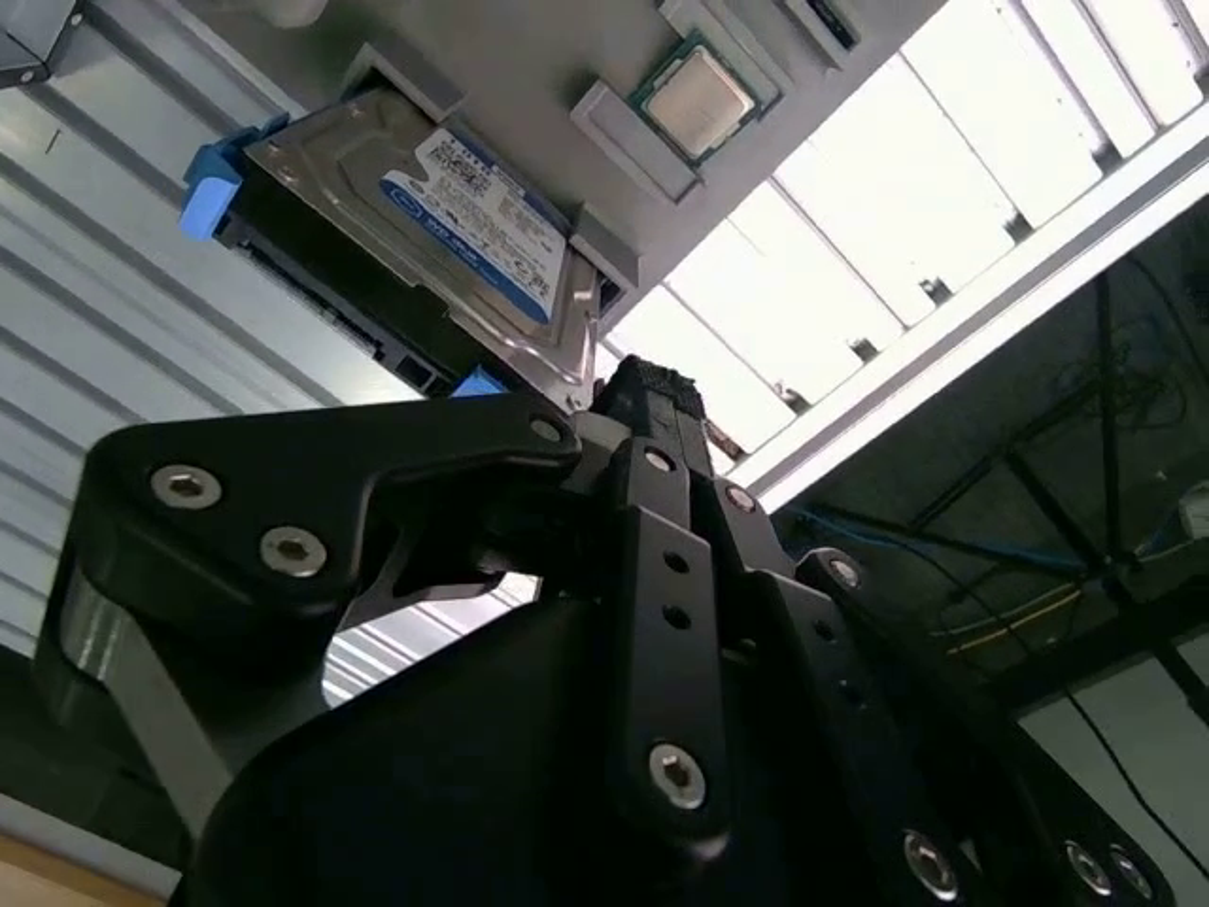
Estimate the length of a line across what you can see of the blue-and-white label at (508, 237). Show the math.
Real size ≈ 5.6 cm
Opposite edges: (418, 162), (558, 280)
Size in pixels = √((558 - 418)² + (280 - 162)²) = 183 px
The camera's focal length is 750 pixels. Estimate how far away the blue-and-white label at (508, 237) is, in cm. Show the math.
Depth = focal length × real size / size in pixels = 750 × 5.6 / 183 = 23.0 cm
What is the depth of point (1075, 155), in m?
0.301
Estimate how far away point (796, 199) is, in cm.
31.4
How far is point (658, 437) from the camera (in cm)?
13.3
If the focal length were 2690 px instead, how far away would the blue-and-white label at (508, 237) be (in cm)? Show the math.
Depth = focal length × real size / size in pixels = 2690 × 5.6 / 183 = 82.3 cm
